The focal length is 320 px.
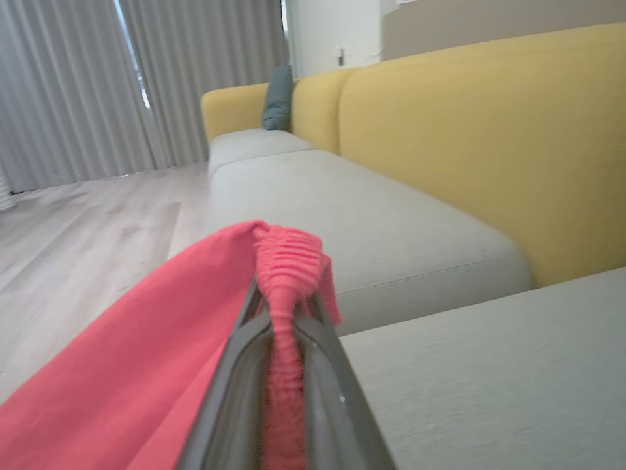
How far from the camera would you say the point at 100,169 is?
3184 mm

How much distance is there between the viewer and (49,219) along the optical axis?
2.063 m

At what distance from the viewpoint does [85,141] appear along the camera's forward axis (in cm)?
305.7

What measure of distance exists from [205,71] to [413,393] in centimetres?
360.6

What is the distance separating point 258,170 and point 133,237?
3.099 feet

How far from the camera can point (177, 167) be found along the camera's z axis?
11.049 ft

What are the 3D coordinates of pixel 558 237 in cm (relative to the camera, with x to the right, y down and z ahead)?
(43.1, 0.6, 59.3)

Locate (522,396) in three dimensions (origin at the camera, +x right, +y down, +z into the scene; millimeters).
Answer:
(175, 135, 272)

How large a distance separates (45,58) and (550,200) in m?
3.952

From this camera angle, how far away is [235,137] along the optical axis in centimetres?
211.5

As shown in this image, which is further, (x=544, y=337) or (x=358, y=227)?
(x=358, y=227)

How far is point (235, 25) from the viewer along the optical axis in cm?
310.9

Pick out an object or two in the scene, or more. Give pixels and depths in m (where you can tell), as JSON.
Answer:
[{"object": "floor", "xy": [27, 260], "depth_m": 1.473}, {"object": "sofa backrest", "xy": [515, 131], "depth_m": 0.638}, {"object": "garment", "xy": [123, 366]}, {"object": "curtains", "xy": [59, 85], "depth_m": 2.828}, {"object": "pillow", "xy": [278, 97], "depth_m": 2.222}]

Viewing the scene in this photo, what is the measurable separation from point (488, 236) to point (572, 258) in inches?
5.42

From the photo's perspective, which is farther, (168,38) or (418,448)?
(168,38)

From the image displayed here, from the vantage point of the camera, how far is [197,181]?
2.659 metres

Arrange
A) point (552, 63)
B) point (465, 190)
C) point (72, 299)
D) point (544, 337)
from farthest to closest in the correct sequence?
point (72, 299) → point (465, 190) → point (552, 63) → point (544, 337)

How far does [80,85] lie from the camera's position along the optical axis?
9.465 ft
